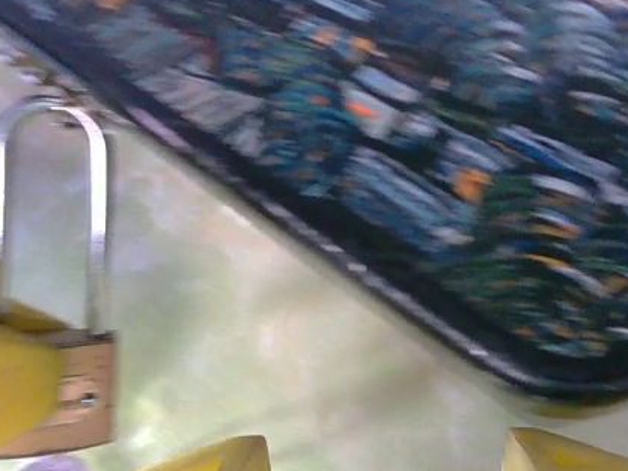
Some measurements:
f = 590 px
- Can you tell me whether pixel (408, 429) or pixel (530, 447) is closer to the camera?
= pixel (530, 447)
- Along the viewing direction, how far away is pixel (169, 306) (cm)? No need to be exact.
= 17
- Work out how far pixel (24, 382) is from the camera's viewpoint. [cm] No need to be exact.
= 13
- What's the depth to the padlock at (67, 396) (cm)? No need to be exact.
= 14
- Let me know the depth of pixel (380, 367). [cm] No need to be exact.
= 14
